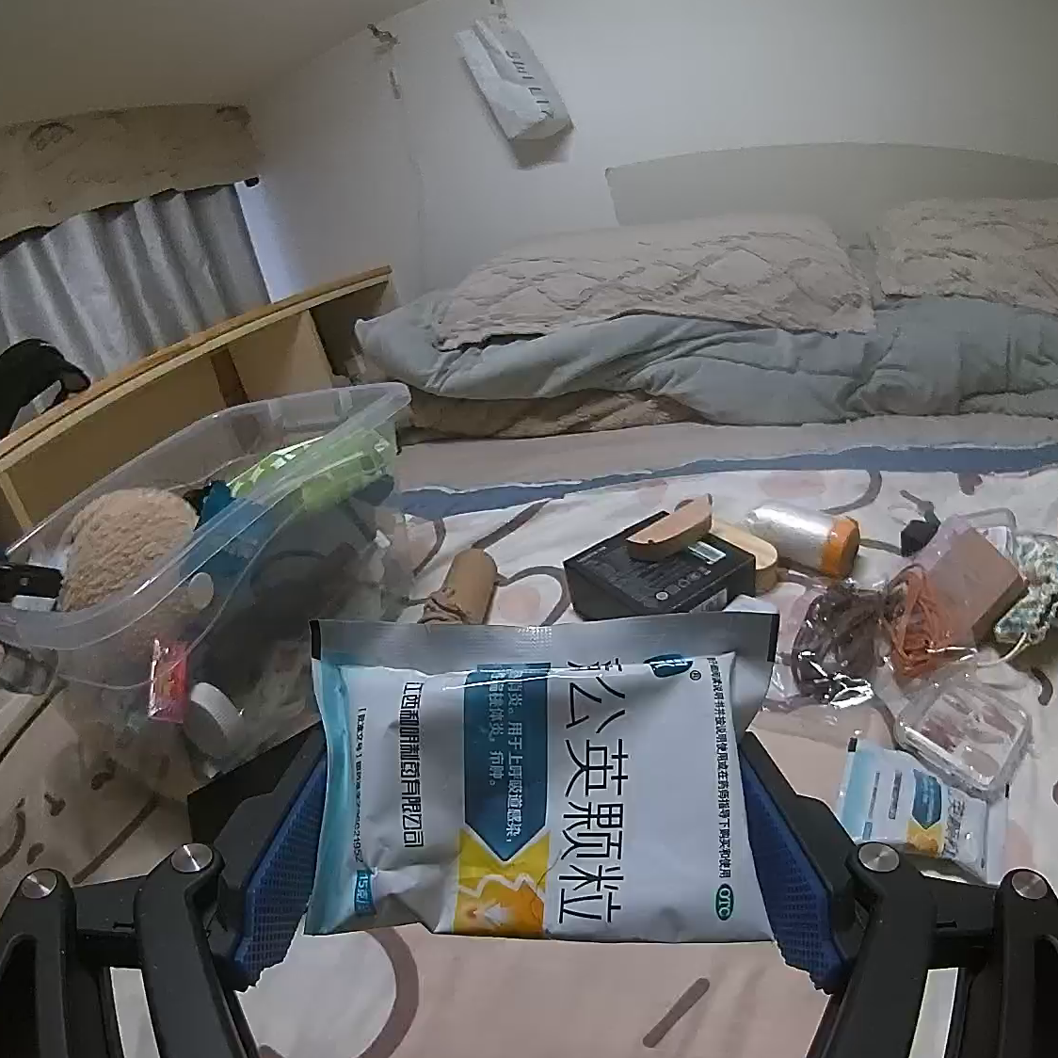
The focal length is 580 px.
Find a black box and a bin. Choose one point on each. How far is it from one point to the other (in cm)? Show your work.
Black box: pixel (653, 571), depth ~ 38.6 cm
Bin: pixel (230, 505), depth ~ 30.1 cm
Gap in the image plane ~ 25.8 cm
Depth gap = 38.6 - 30.1 = 8.5 cm
Distance = sqrt(gap in the image plane**2 + depth gap**2) = sqrt(25.8**2 + 8.5**2) = 27.2 cm
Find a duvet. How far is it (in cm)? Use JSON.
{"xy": [813, 364], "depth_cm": 64.7}
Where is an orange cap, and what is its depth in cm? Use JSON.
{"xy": [841, 547], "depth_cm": 37.3}
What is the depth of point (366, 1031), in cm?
20.3
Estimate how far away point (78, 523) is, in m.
0.316
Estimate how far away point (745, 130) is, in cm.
82.5
